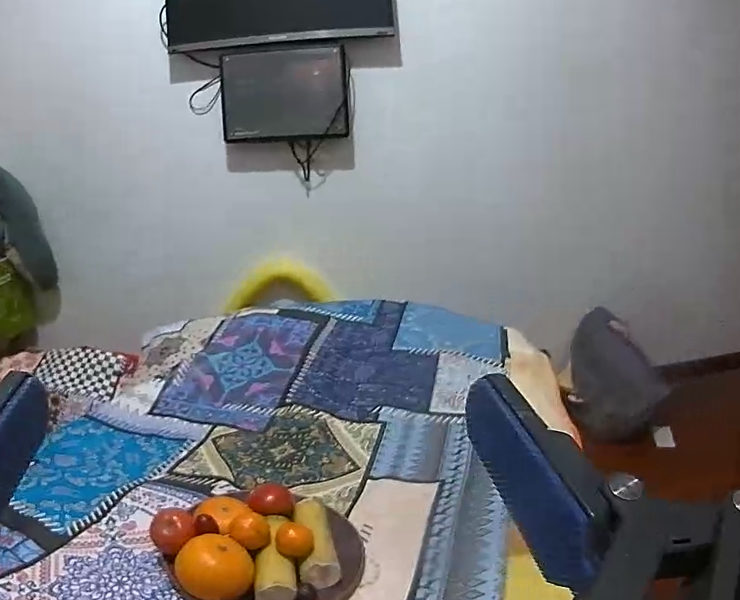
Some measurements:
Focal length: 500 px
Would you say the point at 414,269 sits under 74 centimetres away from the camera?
nope

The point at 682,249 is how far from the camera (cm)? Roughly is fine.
Somewhere near 171 centimetres.

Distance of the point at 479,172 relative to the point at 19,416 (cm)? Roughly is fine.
162 centimetres or so.

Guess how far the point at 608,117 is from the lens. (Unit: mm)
The depth is 1544 millimetres.

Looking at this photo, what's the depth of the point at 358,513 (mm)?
That's 538 millimetres.

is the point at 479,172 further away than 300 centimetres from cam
nope

